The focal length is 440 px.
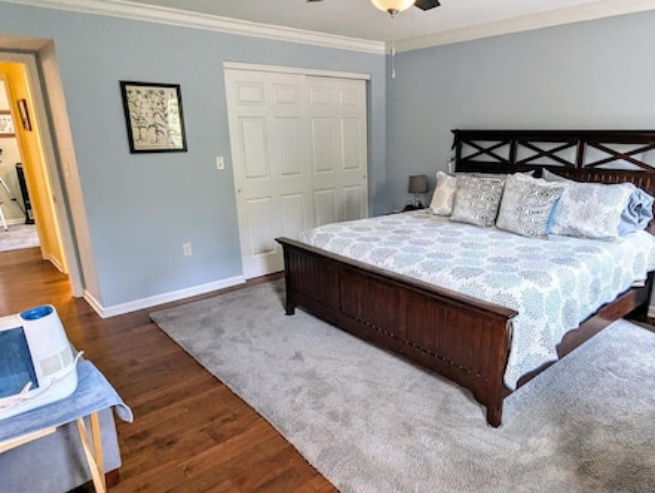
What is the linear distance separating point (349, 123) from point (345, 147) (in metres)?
0.28

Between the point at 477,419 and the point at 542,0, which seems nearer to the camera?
the point at 477,419

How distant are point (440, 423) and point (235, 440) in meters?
1.05

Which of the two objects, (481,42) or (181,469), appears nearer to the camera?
(181,469)

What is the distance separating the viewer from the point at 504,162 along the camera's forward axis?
4100 mm

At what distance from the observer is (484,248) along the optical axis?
2.85m

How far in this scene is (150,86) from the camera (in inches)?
153

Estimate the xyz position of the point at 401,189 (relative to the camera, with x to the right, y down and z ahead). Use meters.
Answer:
(0.93, -0.70, 5.38)

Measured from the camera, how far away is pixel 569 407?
7.49 feet

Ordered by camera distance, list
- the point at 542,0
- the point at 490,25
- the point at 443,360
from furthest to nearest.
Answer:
1. the point at 490,25
2. the point at 542,0
3. the point at 443,360

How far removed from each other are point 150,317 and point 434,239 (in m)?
2.44

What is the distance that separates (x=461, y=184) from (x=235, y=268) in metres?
2.40

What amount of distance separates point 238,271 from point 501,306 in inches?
124

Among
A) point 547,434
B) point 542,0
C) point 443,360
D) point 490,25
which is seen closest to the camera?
point 547,434

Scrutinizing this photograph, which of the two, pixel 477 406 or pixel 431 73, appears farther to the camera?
pixel 431 73

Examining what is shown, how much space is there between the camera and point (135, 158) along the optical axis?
392 centimetres

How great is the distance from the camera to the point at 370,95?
5262mm

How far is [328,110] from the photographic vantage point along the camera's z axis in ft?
16.5

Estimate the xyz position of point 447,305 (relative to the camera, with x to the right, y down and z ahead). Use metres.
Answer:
(0.67, 0.32, 2.36)

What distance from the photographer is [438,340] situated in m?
2.48

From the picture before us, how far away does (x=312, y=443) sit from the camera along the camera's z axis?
2.21 meters

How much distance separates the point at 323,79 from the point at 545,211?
2.91 m

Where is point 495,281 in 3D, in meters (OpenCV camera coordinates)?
(0.90, 0.19, 2.26)
